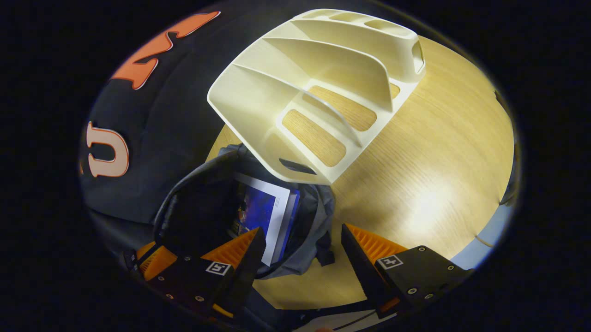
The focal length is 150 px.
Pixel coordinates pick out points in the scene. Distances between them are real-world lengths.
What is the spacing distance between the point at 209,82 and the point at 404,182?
610mm

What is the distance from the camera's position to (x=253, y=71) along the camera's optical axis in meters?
0.210

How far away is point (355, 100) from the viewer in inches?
8.92

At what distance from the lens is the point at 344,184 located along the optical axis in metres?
0.221

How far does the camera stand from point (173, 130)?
13.99 inches

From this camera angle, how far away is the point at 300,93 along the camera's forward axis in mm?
299

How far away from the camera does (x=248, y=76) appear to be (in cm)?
21.3

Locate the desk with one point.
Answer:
[429, 161]

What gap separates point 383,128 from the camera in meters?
0.196

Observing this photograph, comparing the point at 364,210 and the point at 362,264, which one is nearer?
the point at 362,264

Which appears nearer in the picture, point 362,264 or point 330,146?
point 362,264

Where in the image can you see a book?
[265,214]

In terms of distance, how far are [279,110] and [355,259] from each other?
0.335 metres

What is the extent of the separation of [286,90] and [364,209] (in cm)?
30.7

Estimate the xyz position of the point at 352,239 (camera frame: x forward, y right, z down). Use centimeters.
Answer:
(10.7, 4.8, 6.7)

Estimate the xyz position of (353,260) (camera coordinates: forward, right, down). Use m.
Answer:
(0.092, 0.047, 0.083)

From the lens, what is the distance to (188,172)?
493 millimetres

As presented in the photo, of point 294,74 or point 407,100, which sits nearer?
point 407,100

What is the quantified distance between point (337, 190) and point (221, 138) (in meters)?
0.481

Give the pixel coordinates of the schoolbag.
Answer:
(318, 203)
